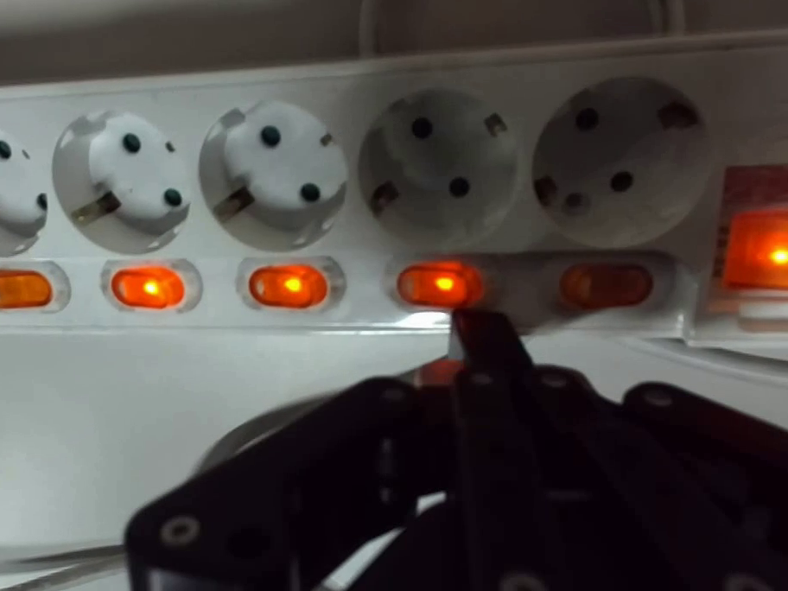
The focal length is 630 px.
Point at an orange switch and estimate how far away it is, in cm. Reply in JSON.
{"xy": [778, 246], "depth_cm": 15.1}
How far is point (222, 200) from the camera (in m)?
0.170
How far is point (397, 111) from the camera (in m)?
0.157
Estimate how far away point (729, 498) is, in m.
0.109
